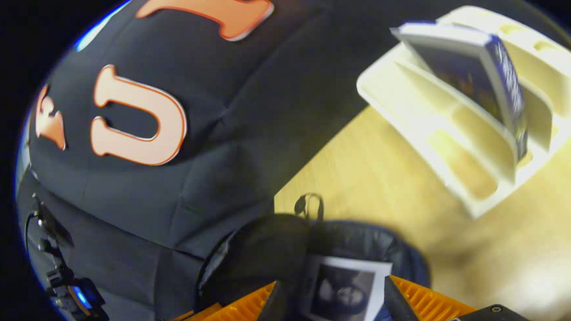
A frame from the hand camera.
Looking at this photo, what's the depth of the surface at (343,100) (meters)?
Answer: roughly 0.50 m
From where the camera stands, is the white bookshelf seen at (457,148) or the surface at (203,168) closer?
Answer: the white bookshelf seen at (457,148)
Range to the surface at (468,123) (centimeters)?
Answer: roughly 26 cm
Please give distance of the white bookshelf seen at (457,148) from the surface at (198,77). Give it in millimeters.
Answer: roughly 509 mm
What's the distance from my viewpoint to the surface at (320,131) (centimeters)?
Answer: roughly 57 cm
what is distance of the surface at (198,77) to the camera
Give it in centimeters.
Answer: roughly 37 cm
